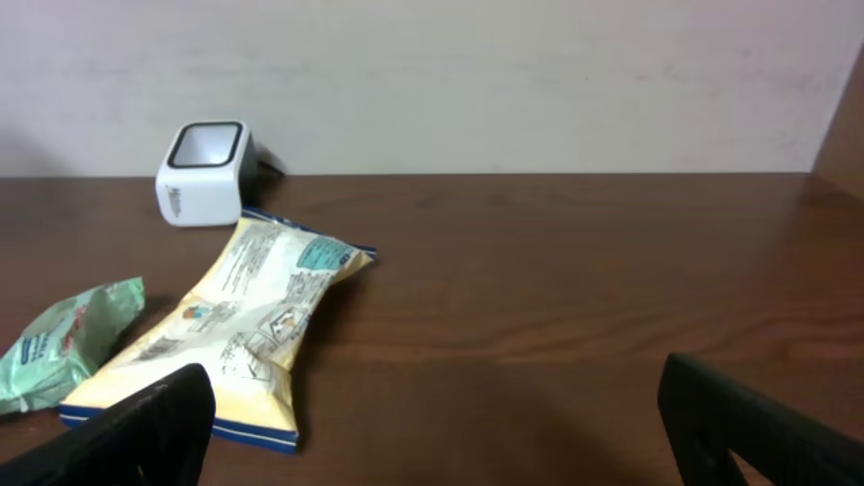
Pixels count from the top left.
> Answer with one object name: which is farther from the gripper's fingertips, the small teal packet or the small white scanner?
small white scanner
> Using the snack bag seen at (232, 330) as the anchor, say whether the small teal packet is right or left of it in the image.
left
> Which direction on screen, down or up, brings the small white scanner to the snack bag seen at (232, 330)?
down
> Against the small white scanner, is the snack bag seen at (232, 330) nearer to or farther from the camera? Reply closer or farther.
closer
